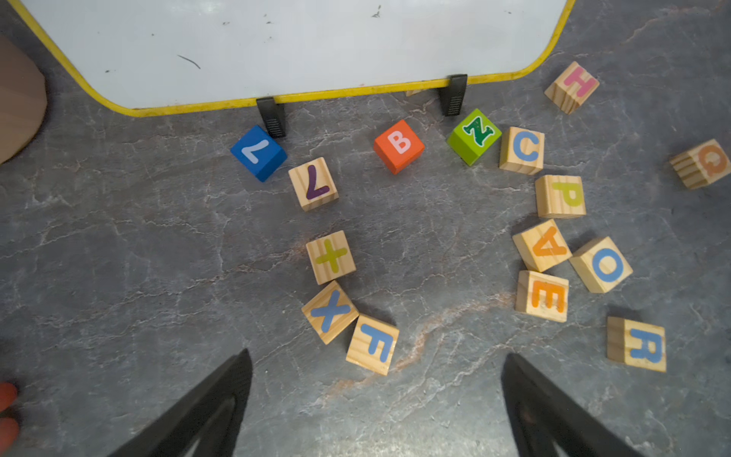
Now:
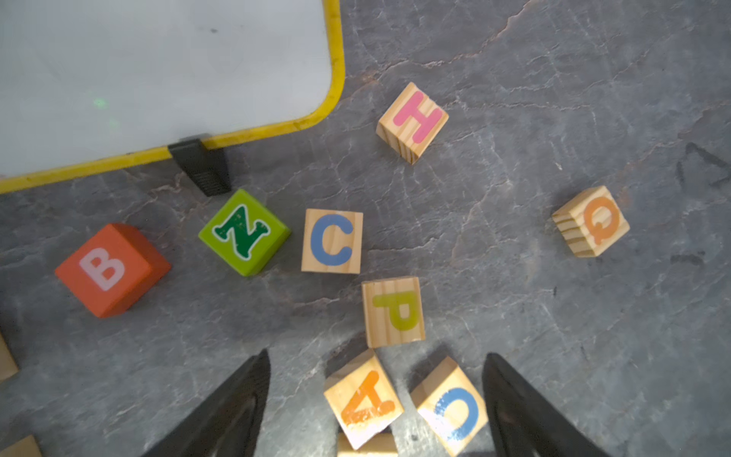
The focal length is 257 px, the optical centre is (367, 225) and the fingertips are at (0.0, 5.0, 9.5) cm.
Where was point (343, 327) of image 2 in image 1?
[522, 207]
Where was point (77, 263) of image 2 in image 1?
[386, 137]
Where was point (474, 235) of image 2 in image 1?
[611, 165]
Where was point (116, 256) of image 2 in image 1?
[406, 136]
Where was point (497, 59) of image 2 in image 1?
[627, 55]
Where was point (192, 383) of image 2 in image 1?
[430, 223]
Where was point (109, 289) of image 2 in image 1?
[402, 153]
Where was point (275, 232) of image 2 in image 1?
[497, 134]
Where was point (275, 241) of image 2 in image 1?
[496, 139]
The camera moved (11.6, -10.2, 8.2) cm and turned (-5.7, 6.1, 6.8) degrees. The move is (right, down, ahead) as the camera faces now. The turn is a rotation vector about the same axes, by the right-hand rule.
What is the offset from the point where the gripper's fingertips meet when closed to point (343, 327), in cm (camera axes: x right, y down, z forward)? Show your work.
Match in image 1: (522, 207)
Lens distortion: small
Corrected for the turn = (522, 207) rotated by (5.7, -6.1, -6.8) degrees = (484, 167)
Shift in y = 167 - 327 = -160 px
Pixels from centre = 167 - 225 = -58 px
Depth = (focal length × move down - pixels from centre × move ahead) / shift = (257 × (-10.2) - (-58) × 8.2) / (-160) = (-2621.4 - (-475.6)) / (-160) = -2145.8 / (-160) = 13.4 cm
Right of the camera ≈ -1.2 cm
Down from the camera ≈ 5.0 cm
Offset = (right, down, depth) - fingertips = (-1.2, 5.0, 13.4) - (0.0, 5.0, 9.5) = (-1.2, 0.0, 3.9) cm
Between the fingers? no
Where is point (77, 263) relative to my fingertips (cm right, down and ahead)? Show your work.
Match in image 1: (386, 137)
Lens distortion: small
Corrected for the turn = (386, 137) rotated by (5.7, -6.1, -6.8) degrees = (346, 107)
Shift in x = 346 - 77 = 269 px
Pixels from centre = 346 - 367 = -21 px
Depth = (focal length × move right - pixels from centre × move ahead) / shift = (257 × 11.6 - (-21) × 8.2) / 269 = (2981.2 - (-172.2)) / 269 = 3153.4 / 269 = 11.7 cm
Right of the camera ≈ -13.3 cm
Down from the camera ≈ 1.6 cm
Offset = (right, down, depth) - fingertips = (-13.3, 1.6, 11.7) - (0.0, 5.0, 9.5) = (-13.3, -3.4, 2.2) cm
Between the fingers? no
